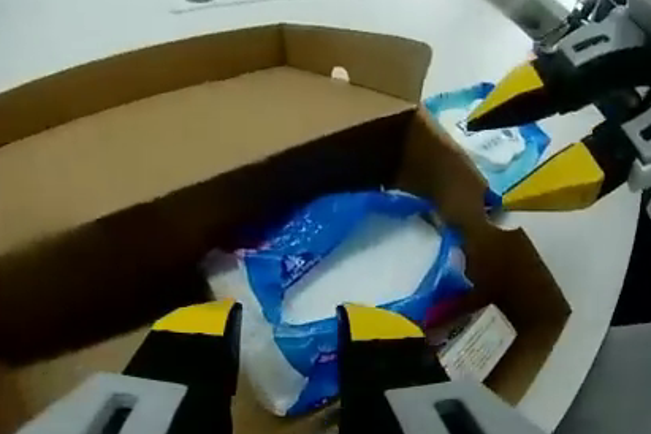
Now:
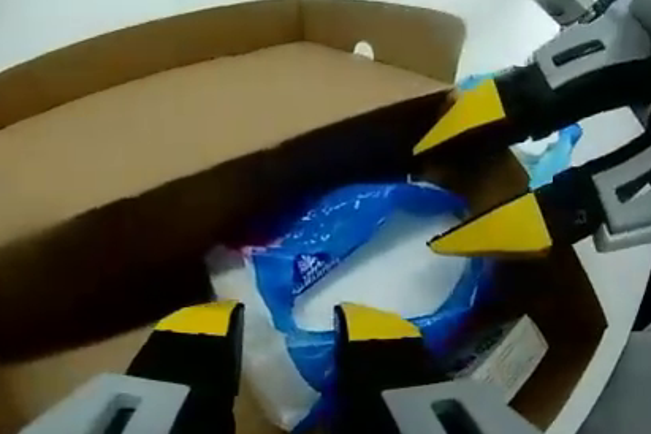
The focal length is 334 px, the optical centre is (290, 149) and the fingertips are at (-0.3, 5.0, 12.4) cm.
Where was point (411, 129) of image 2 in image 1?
[381, 144]
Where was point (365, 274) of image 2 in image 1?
[344, 270]
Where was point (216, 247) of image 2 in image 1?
[211, 252]
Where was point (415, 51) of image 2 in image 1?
[385, 74]
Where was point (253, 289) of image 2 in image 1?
[246, 288]
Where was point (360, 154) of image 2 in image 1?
[337, 167]
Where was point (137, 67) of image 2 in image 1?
[131, 90]
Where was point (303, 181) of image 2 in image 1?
[287, 192]
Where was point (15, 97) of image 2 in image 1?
[18, 115]
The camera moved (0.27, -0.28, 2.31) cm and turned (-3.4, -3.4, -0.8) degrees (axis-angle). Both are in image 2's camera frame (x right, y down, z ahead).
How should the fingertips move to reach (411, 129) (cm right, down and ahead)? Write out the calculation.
Same point in image 1: (381, 144)
Lens distortion: small
With the camera's turn undone = (381, 144) rotated by (3.4, 3.4, 0.8) degrees = (403, 125)
Parallax in x = 403 − 411 = -8 px, too small to triangulate
Depth by eye ≈ 15.7 cm
Right of the camera ≈ 6.0 cm
Down from the camera ≈ -1.0 cm
From the fingertips = (right, down, depth) − fingertips = (6.0, -1.0, 15.7) − (-0.3, 5.0, 12.4) = (6.3, -6.0, 3.3) cm
Between the fingers? no
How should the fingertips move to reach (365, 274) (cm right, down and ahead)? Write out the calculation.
Same point in image 1: (344, 270)
Lens distortion: small
With the camera's turn undone = (344, 270) rotated by (3.4, 3.4, 0.8) degrees = (362, 250)
Parallax in y = 250 − 274 = -24 px
Pixels from centre = 250 − 149 = 101 px
Depth = (focal length × move down − pixels from centre × move ahead) ÷ parallax = (334 × (-0.28) − 101 × 2.31) ÷ (-24) = (-93.52 − 233.31) ÷ (-24) = -326.83 ÷ (-24) = 13.6 cm
Right of the camera ≈ 3.3 cm
Down from the camera ≈ 5.4 cm
From the fingertips = (right, down, depth) − fingertips = (3.3, 5.4, 13.6) − (-0.3, 5.0, 12.4) = (3.6, 0.4, 1.2) cm
Between the fingers? maybe
